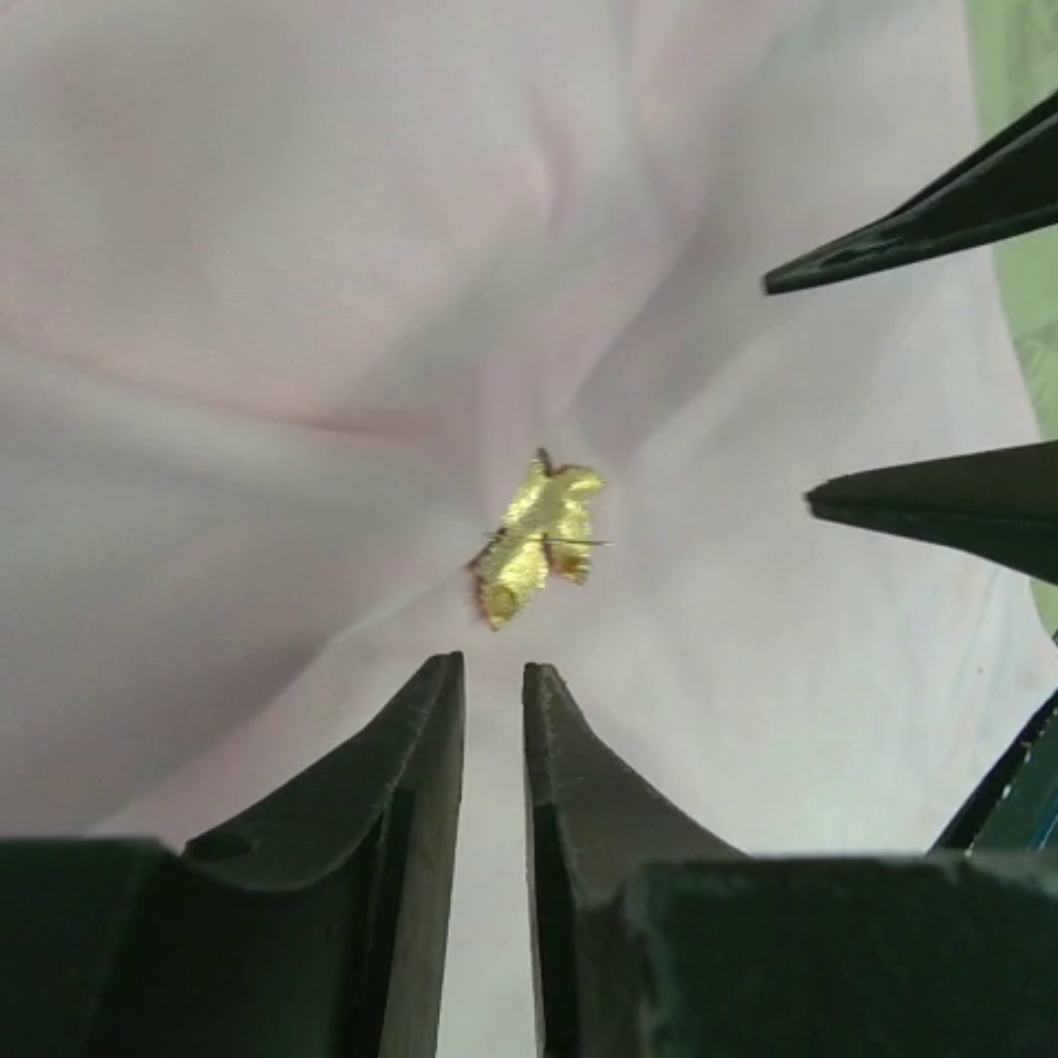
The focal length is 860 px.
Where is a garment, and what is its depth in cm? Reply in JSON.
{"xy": [153, 330], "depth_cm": 15.6}
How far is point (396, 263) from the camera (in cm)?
18.2
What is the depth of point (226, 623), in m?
0.172
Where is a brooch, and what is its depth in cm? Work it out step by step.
Location: (537, 535)
Opposite edges: (494, 627), (590, 468)
Span in pixels = sqrt((590 - 494)^2 + (627 - 468)^2) = 186 px
Actual span ≈ 4.8 cm
Depth = focal length * actual span / span in pixels = 860 * 4.8 / 186 = 22.2 cm
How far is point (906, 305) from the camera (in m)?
0.301
